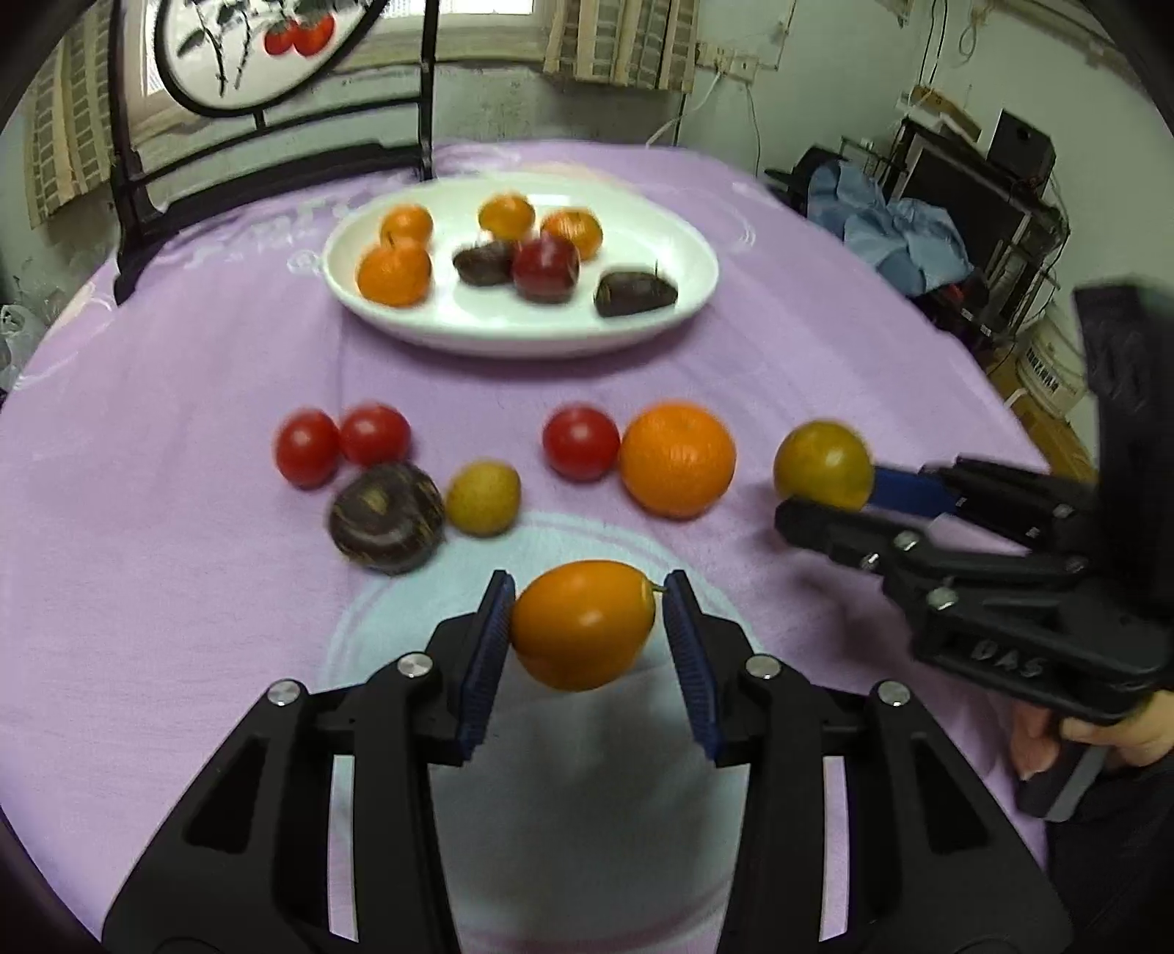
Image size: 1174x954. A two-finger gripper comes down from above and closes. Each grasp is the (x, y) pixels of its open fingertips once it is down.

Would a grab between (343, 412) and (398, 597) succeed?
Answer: Yes

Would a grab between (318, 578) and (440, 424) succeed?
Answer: Yes

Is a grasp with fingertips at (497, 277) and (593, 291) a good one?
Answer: Yes

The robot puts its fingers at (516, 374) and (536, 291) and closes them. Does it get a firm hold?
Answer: No

